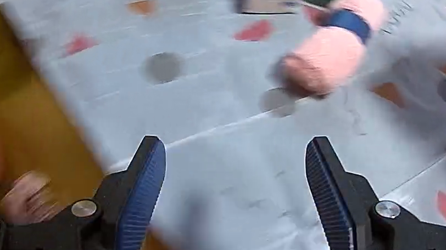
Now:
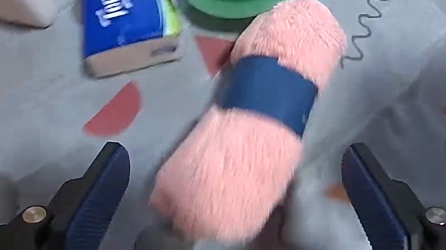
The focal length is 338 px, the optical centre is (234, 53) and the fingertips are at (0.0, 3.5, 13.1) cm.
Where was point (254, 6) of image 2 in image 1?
out of view
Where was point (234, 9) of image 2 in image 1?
out of view
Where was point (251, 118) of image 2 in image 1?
[342, 30]
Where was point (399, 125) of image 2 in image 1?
[411, 67]
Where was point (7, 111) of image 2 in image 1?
[174, 20]
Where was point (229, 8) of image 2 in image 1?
out of view
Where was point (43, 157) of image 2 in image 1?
[205, 47]
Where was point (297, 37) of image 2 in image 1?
[364, 5]
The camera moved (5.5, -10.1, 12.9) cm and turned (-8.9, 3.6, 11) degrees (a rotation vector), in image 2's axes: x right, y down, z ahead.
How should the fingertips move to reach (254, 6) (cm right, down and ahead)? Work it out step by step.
In image 1: out of view, so can't triangulate
Estimated depth: about 18.5 cm
Right of the camera = (x - centre x) * depth / focal length = (254 - 234) * 18.5 / 338 = 1.1 cm
Down from the camera = (y - centre y) * depth / focal length = (6 - 53) * 18.5 / 338 = -2.6 cm
From the fingertips = (right, down, depth) - fingertips = (1.1, -2.6, 18.5) - (0.0, 3.5, 13.1) = (1.1, -6.1, 5.4) cm
If I closed now, would that point be between the fingertips? no
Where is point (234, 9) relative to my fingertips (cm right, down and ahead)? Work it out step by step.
In image 1: out of view, so can't triangulate
Estimated depth: about 18.5 cm
Right of the camera = (x - centre x) * depth / focal length = (234 - 234) * 18.5 / 338 = 0.0 cm
Down from the camera = (y - centre y) * depth / focal length = (9 - 53) * 18.5 / 338 = -2.4 cm
From the fingertips = (right, down, depth) - fingertips = (0.0, -2.4, 18.5) - (0.0, 3.5, 13.1) = (0.0, -5.9, 5.4) cm
If I closed now, would that point be between the fingertips? no
